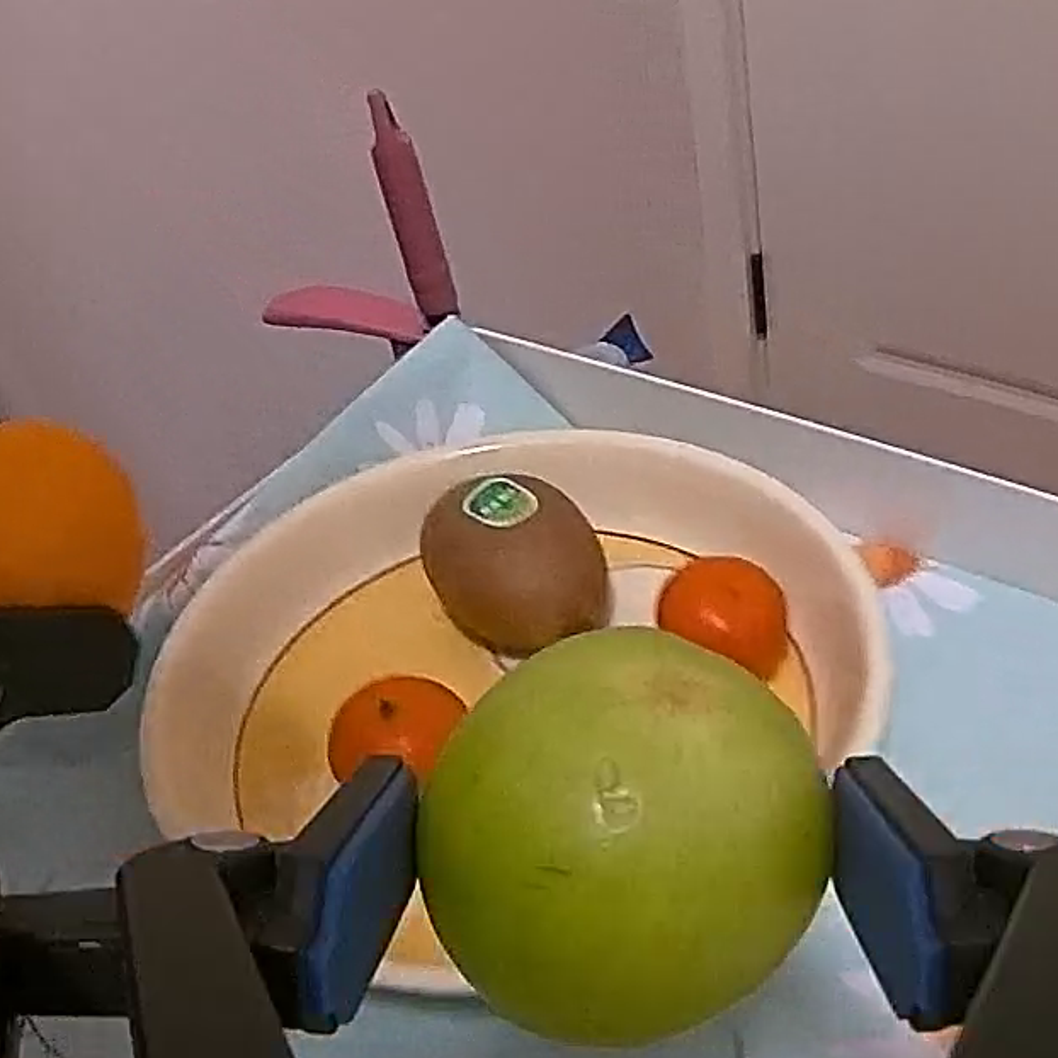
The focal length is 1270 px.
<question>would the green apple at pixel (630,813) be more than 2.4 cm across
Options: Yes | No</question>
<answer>Yes</answer>
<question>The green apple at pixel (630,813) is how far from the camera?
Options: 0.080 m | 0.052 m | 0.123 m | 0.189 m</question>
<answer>0.123 m</answer>
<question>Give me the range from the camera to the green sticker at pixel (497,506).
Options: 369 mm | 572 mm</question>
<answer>369 mm</answer>
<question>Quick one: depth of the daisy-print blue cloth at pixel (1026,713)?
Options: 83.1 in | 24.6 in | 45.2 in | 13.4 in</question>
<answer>13.4 in</answer>
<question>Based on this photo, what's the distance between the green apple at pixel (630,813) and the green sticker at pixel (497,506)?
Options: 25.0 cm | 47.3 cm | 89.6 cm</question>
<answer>25.0 cm</answer>
